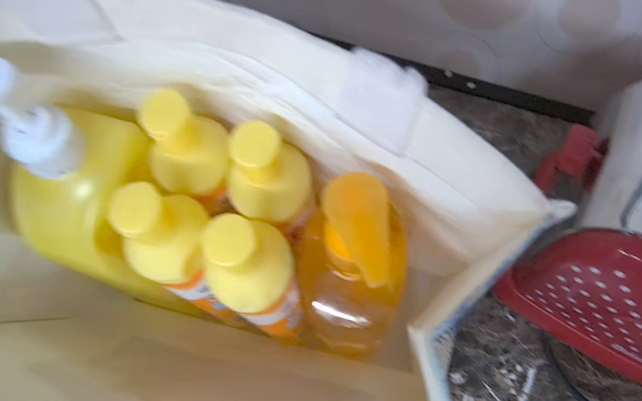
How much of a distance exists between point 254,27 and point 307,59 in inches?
1.19

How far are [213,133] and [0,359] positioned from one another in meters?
0.180

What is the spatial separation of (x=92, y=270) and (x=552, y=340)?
0.421 m

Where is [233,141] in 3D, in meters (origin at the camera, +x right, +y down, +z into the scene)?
(-0.047, -0.029, 0.259)

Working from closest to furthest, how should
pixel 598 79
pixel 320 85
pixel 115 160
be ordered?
pixel 320 85 < pixel 115 160 < pixel 598 79

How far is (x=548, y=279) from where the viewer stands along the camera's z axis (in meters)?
0.354

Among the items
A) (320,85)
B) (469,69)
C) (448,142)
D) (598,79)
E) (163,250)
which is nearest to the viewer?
(448,142)

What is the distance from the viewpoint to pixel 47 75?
0.947ft

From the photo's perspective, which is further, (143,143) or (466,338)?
(466,338)

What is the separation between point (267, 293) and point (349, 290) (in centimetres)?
5.1

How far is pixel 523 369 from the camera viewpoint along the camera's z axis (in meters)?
0.419

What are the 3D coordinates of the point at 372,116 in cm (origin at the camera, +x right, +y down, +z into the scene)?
(2.6, -3.6, 21.6)

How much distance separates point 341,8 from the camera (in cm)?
57.8

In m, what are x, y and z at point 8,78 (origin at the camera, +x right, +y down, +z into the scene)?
(-0.142, -0.050, 0.227)

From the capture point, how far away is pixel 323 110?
23.6 centimetres

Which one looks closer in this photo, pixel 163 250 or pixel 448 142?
pixel 448 142

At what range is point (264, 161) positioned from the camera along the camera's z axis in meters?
0.254

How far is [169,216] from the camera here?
0.258m

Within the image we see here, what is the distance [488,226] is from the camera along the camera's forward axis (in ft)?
0.680

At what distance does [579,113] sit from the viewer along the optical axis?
1.761ft

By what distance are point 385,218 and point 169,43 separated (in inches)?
5.82

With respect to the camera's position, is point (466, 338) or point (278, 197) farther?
point (466, 338)

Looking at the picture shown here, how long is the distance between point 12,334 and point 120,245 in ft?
0.305
